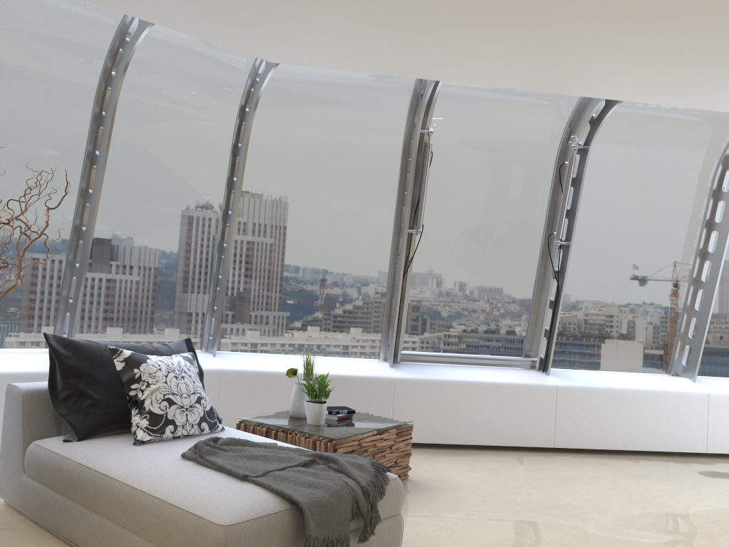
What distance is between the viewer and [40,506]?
3.27 metres

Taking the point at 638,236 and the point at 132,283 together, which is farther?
the point at 638,236

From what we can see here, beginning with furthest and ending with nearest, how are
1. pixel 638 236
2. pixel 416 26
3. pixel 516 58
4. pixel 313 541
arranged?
1. pixel 638 236
2. pixel 516 58
3. pixel 416 26
4. pixel 313 541

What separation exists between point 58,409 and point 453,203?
148 inches

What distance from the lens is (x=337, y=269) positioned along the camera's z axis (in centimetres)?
594

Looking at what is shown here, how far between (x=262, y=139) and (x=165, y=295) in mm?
1621

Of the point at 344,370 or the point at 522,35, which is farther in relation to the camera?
the point at 344,370

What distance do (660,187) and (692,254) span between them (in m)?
0.79

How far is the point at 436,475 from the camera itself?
15.9 feet

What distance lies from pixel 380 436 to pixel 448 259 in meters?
2.22

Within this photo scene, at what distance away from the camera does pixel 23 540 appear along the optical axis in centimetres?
313

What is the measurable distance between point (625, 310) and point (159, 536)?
518cm

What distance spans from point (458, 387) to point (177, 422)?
2944mm

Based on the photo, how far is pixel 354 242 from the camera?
5890 mm

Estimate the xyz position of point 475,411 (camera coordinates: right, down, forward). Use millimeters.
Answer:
(1019, 1260, 5777)

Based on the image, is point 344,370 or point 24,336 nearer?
point 24,336

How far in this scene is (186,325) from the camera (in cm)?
579

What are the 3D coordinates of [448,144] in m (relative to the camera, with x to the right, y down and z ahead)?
(0.76, -1.18, 5.75)

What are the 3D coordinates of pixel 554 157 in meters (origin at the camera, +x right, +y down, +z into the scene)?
(1.77, -1.09, 5.89)

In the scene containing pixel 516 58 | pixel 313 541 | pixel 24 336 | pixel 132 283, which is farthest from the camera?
pixel 132 283

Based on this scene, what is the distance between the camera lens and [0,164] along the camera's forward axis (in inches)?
178

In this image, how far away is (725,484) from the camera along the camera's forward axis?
16.8 ft

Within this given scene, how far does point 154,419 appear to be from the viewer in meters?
3.43
